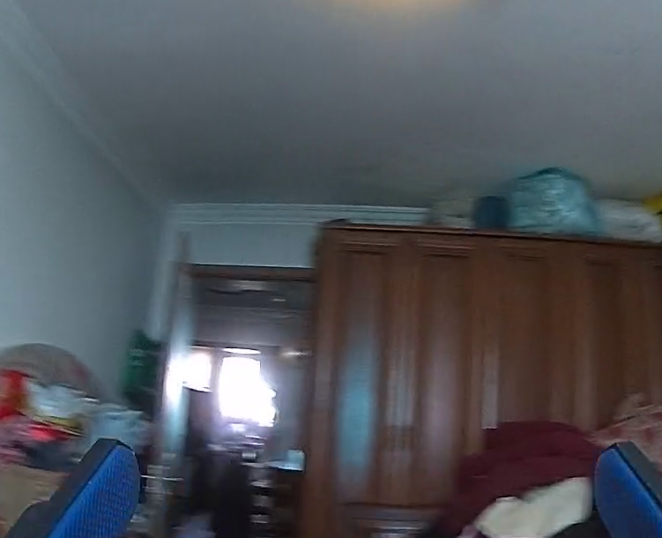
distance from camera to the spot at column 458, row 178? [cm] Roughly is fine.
279 cm

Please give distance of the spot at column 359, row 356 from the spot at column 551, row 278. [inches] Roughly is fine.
39 in

